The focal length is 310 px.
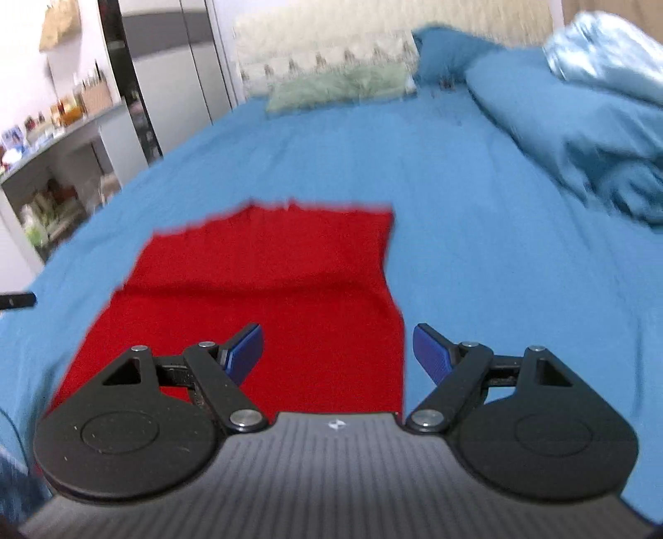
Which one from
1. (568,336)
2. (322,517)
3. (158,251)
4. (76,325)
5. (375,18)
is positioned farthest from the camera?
(375,18)

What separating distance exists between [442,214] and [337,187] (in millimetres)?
208

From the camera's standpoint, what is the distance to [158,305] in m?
0.354

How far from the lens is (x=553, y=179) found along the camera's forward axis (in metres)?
0.432

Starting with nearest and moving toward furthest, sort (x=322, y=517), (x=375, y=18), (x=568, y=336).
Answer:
1. (x=322, y=517)
2. (x=568, y=336)
3. (x=375, y=18)

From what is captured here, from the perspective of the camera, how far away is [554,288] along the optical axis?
0.274m

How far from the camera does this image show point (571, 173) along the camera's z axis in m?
0.371

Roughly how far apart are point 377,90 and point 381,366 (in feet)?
3.759

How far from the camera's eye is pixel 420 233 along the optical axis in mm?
402

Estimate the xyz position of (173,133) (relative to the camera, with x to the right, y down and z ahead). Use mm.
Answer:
(-827, -674, 1313)

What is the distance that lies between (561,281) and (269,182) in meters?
0.564

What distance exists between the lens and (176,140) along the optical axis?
134.0cm

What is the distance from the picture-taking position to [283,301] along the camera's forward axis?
0.326m

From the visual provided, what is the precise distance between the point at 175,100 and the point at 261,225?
1343 millimetres

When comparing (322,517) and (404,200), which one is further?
(404,200)

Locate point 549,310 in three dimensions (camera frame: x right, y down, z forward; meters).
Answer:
(0.215, 0.046, 0.255)

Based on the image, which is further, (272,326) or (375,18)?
(375,18)

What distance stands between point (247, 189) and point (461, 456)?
0.635 m

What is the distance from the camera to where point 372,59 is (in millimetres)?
1283

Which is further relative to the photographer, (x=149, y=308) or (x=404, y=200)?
(x=404, y=200)

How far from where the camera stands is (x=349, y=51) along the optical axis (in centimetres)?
127.9

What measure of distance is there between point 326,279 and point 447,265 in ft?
0.459

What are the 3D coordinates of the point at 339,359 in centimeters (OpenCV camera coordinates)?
(0.3, 8.2, 26.0)
